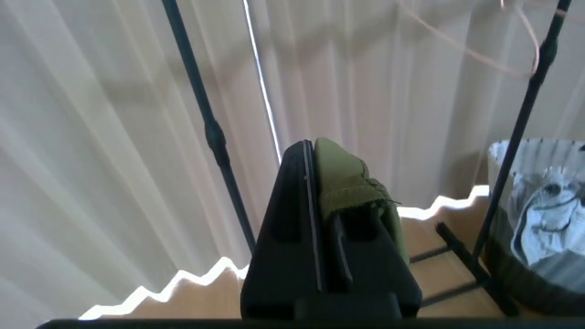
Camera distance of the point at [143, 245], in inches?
41.7 in
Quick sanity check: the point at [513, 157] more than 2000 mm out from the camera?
No
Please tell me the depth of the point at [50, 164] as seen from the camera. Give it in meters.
0.801 m
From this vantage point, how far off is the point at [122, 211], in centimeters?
95.7 cm
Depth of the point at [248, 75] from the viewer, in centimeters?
77.8 cm
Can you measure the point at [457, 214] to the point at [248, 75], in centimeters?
105.4 cm
